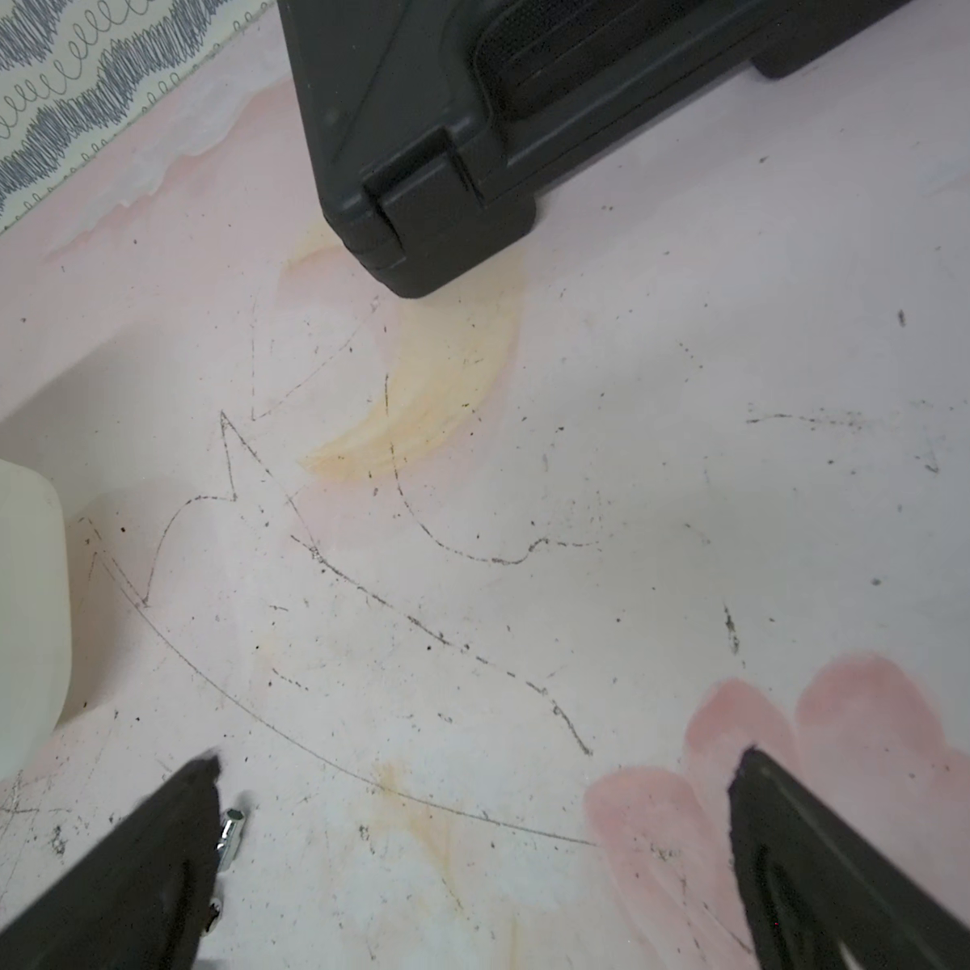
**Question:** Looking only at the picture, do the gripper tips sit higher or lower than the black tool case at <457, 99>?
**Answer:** lower

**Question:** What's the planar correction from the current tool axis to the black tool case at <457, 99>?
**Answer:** left: 0.6 centimetres, up: 11.2 centimetres

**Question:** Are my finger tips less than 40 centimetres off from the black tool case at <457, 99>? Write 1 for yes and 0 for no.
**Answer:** 1

